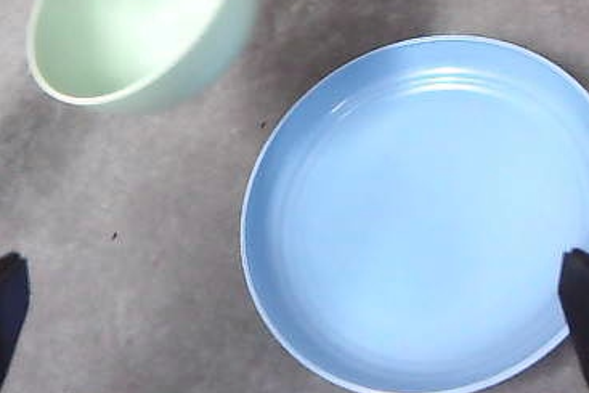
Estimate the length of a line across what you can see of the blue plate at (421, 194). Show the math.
True span ≈ 19.5 cm
Opposite edges: (325, 377), (536, 54)
Span in pixels = √((536 - 325)² + (377 - 54)²) = 386 px
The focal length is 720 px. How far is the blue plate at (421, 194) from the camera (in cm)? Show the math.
Distance from the camera = focal length × true span / span in pixels = 720 × 19.5 / 386 = 36.4 cm
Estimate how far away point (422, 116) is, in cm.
41.2
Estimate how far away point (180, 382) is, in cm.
39.7
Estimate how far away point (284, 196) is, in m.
0.414
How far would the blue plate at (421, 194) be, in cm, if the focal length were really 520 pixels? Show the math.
Distance from the camera = focal length × true span / span in pixels = 520 × 19.5 / 386 = 26.3 cm
